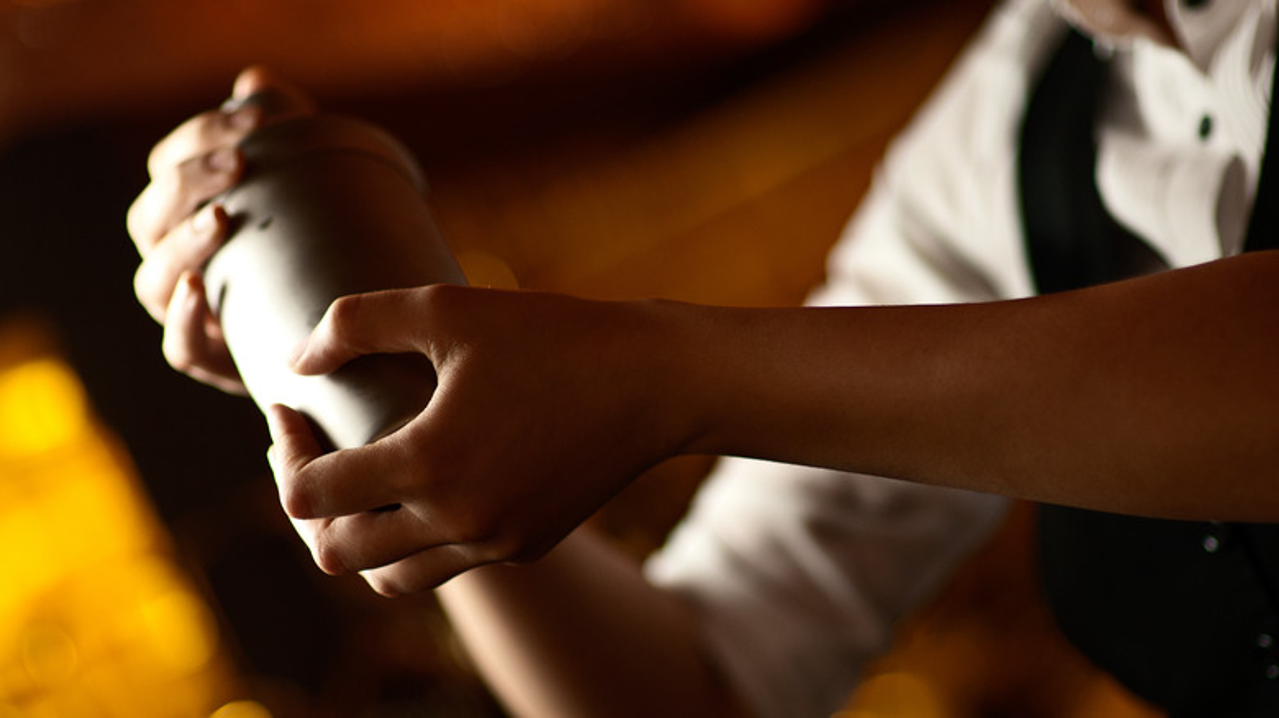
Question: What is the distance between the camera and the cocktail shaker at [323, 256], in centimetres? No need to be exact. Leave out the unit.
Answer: 55

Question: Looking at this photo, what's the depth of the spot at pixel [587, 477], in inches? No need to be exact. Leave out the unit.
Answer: 21

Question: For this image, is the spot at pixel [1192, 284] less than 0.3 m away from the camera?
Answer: no

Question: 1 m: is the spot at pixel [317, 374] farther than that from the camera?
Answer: no

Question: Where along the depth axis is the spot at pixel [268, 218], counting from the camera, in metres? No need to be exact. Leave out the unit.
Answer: 0.57

